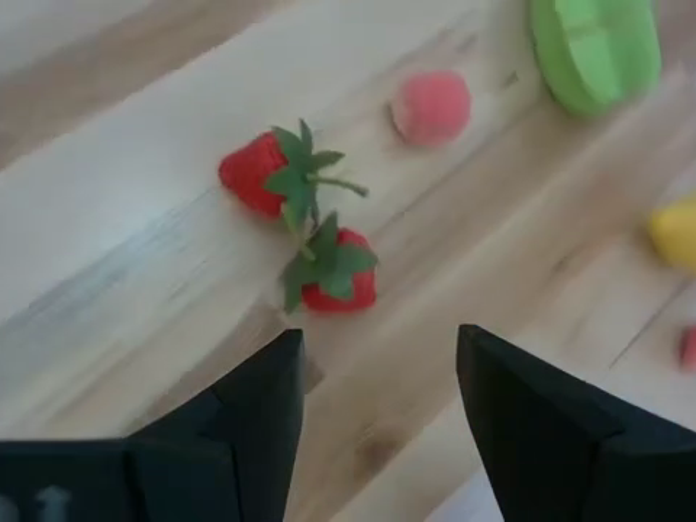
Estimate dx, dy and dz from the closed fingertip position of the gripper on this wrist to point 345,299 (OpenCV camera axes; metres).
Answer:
(-0.008, -0.007, 0.052)

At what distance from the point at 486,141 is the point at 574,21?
0.060 meters

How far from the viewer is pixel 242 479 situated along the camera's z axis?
0.061 metres

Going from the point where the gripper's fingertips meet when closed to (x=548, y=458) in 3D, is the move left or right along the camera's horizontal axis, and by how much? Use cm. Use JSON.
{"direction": "right", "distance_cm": 2.2}

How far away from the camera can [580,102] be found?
217mm

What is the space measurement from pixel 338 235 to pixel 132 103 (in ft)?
0.304

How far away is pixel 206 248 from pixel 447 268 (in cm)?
10.1

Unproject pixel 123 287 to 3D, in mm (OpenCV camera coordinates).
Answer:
(-81, 10, 166)

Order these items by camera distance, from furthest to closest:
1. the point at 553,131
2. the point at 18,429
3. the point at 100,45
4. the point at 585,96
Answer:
the point at 553,131
the point at 585,96
the point at 100,45
the point at 18,429

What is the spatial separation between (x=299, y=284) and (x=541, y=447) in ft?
0.352

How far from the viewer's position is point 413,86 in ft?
0.621

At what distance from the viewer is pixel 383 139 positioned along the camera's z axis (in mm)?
204

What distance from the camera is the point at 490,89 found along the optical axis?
0.733 feet

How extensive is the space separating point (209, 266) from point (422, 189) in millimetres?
96

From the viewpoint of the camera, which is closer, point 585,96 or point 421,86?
point 421,86

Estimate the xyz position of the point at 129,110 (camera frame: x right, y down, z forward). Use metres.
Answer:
(-0.082, -0.056, 0.174)

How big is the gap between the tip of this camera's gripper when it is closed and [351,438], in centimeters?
9.1

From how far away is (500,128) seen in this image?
8.76 inches

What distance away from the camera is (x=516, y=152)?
22.4cm

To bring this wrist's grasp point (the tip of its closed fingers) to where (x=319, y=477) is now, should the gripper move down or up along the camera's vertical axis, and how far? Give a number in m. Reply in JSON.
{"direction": "down", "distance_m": 0.063}

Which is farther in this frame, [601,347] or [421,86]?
[601,347]

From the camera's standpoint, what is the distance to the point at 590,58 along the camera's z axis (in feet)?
0.665

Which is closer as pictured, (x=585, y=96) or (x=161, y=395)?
(x=161, y=395)

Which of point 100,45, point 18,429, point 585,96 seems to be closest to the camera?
point 18,429

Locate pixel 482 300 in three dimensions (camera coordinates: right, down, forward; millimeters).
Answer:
(59, 18, 209)

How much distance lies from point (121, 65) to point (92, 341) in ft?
0.337

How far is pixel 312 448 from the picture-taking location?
18.0cm
